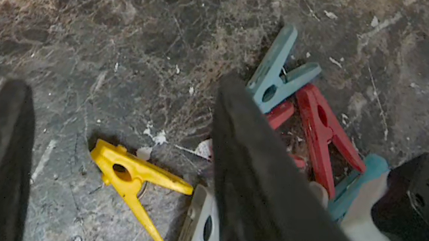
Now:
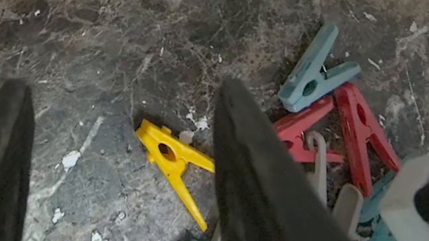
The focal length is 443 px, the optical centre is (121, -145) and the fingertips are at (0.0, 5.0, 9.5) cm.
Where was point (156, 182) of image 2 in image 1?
[113, 203]
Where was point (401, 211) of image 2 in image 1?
[360, 225]
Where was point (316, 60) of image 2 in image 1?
[276, 64]
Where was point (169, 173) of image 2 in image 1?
[124, 194]
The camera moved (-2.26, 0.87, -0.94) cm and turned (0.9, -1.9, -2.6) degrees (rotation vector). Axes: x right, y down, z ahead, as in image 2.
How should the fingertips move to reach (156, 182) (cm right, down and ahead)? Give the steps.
Match in image 1: (113, 203)
Lens distortion: small
Corrected for the turn = (113, 203) rotated by (-0.9, 1.9, 2.6) degrees = (112, 214)
Shift in x = 112 − 156 = -44 px
Pixels from centre = 112 − 121 = -9 px
Depth = (focal length × move right − pixels from centre × move ahead) / shift = (443 × (-2.26) − (-9) × (-0.94)) / (-44) = (-1001.18 − 8.46) / (-44) = -1009.64 / (-44) = 22.9 cm
Right of the camera ≈ 1.8 cm
Down from the camera ≈ 15.9 cm
From the fingertips = (right, down, depth) − fingertips = (1.8, 15.9, 22.9) − (0.0, 5.0, 9.5) = (1.8, 10.9, 13.4) cm
Between the fingers? no
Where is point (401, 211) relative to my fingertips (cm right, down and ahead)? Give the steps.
Match in image 1: (360, 225)
Lens distortion: small
Corrected for the turn = (360, 225) rotated by (-0.9, 1.9, 2.6) degrees = (365, 255)
Shift in y = 255 − 211 = 44 px
Pixels from centre = 255 − (-145) = 400 px
Depth = (focal length × move down − pixels from centre × move ahead) / shift = (443 × 0.87 − 400 × (-0.94)) / 44 = (385.41 − (-376)) / 44 = 761.41 / 44 = 17.3 cm
Right of the camera ≈ 11.0 cm
Down from the camera ≈ 13.1 cm
From the fingertips = (right, down, depth) − fingertips = (11.0, 13.1, 17.3) − (0.0, 5.0, 9.5) = (11.0, 8.1, 7.8) cm
Between the fingers? no
